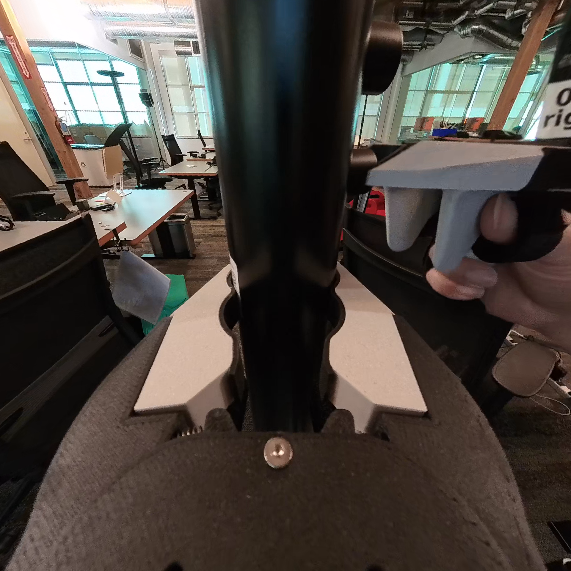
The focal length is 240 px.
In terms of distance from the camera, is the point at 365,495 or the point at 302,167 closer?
the point at 365,495

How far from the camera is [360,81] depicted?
0.226 ft

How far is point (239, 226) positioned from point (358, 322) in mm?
56

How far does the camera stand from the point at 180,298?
1564 mm

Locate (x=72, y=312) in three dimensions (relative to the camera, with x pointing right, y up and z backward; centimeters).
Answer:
(-64.3, -8.0, -72.3)

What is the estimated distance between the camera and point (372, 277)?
711 millimetres

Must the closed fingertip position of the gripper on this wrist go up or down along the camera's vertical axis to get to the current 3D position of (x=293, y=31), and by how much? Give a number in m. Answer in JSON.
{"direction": "up", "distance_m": 0.044}

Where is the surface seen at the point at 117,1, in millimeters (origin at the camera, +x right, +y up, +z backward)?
(-2960, 5007, -4217)

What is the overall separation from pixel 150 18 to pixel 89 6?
96.4cm

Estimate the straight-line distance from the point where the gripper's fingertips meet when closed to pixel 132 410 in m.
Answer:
0.11

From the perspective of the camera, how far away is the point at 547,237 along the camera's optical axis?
0.11 metres

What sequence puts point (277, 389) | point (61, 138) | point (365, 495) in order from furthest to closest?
point (61, 138)
point (277, 389)
point (365, 495)

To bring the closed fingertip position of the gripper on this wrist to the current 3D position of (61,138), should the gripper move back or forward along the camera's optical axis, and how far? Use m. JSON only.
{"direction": "forward", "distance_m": 3.797}

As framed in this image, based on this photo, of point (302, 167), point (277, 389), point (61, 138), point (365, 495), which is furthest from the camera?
point (61, 138)

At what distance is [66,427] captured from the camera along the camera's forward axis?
739 mm

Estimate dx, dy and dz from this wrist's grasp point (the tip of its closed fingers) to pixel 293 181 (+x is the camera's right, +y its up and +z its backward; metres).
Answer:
(0.003, 0.017, 0.080)

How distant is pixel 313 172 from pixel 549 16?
6.21m

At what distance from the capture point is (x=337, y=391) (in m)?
0.07

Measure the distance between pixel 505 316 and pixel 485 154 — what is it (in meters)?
0.14

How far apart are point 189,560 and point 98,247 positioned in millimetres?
881

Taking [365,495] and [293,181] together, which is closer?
[365,495]

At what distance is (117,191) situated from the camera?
211.4cm

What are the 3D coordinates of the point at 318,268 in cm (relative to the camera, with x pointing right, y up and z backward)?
(1.3, 0.7, -9.4)

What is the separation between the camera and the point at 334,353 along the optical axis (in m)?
0.08

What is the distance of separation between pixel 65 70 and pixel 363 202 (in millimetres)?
7344

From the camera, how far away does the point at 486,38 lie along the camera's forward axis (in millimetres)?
4324

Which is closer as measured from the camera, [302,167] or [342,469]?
[342,469]
